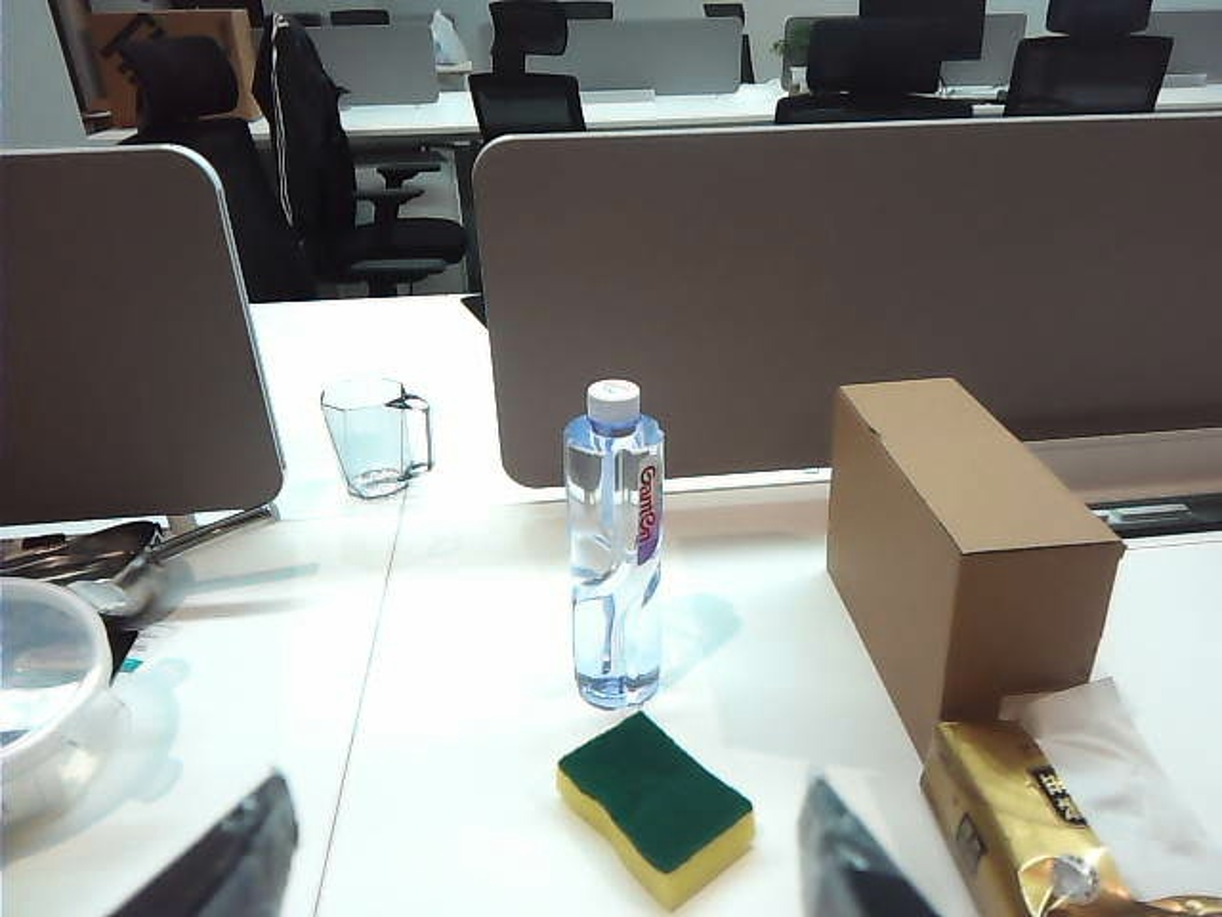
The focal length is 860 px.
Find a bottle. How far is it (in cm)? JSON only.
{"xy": [613, 444], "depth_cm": 52.0}
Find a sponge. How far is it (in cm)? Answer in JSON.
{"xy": [676, 826], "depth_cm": 48.9}
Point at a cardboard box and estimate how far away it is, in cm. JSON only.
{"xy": [974, 572], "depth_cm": 47.5}
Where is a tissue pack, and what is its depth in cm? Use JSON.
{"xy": [1028, 854], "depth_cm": 43.5}
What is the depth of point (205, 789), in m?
0.557
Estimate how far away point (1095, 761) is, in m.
0.480
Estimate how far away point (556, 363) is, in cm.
78.7
